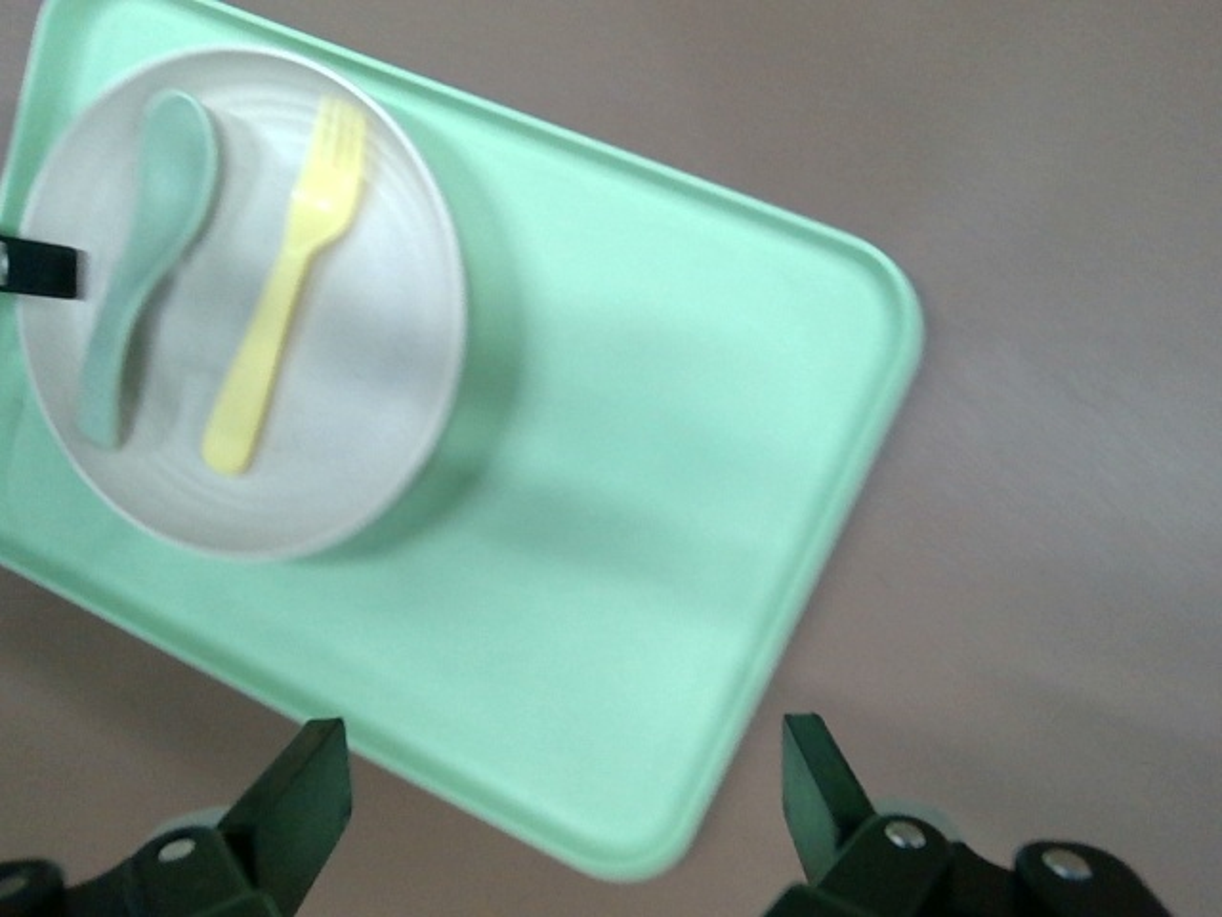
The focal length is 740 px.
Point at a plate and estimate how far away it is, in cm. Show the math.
Position in the image: (363, 383)
Endpoints: (242, 48), (242, 556)
Size in the image = 556 - 48 = 508 px
Physical size ≈ 19.4 cm
Depth = focal length · physical size / size in the image = 740 · 19.4 / 508 = 28.3 cm
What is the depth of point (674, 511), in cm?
28.4
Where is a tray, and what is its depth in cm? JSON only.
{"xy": [669, 554], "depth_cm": 28.6}
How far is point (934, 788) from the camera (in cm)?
27.8
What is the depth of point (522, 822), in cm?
31.1
